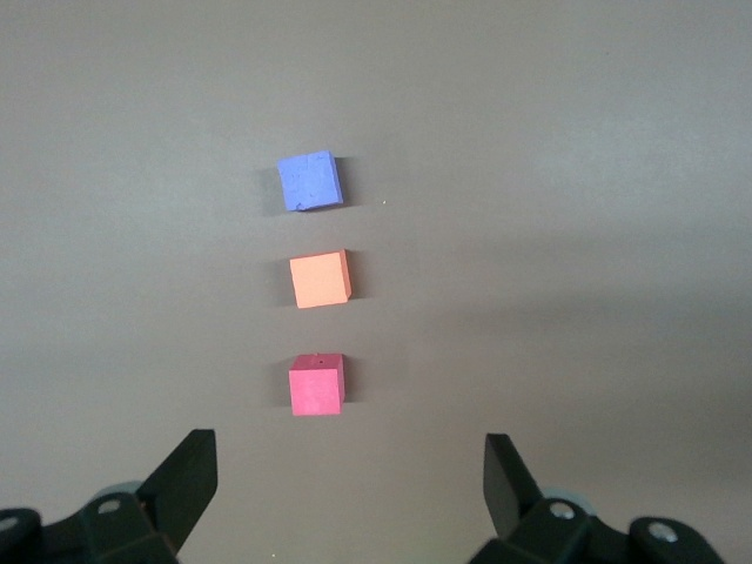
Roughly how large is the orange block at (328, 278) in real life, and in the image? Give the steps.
Real span: about 6.8 cm
Endpoints: (292, 284), (349, 275)
Span in the image = sqrt((349 - 292)^2 + (284 - 275)^2) = 58 px
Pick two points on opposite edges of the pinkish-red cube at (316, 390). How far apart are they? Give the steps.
Real span: about 7.8 cm
Endpoints: (316, 354), (316, 415)
Span in the image = 415 - 354 = 61 px
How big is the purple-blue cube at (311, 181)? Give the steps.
Real span: about 6.4 cm
Endpoints: (282, 187), (337, 176)
Span in the image = sqrt((337 - 282)^2 + (187 - 176)^2) = 56 px
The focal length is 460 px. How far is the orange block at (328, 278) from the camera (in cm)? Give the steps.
Depth = focal length * real span / span in the image = 460 * 6.8 / 58 = 53.9 cm
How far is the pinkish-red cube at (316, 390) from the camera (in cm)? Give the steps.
Depth = focal length * real span / span in the image = 460 * 7.8 / 61 = 58.8 cm
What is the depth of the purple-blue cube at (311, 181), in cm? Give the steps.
Depth = focal length * real span / span in the image = 460 * 6.4 / 56 = 52.6 cm
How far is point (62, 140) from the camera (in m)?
0.571
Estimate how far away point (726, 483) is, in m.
0.632
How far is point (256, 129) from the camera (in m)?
0.567
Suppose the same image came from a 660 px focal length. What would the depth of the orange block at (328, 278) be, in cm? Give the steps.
Depth = focal length * real span / span in the image = 660 * 6.8 / 58 = 77.4 cm
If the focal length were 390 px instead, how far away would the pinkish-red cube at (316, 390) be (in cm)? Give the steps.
Depth = focal length * real span / span in the image = 390 * 7.8 / 61 = 49.9 cm
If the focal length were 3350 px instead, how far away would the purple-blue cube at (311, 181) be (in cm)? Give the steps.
Depth = focal length * real span / span in the image = 3350 * 6.4 / 56 = 382.9 cm
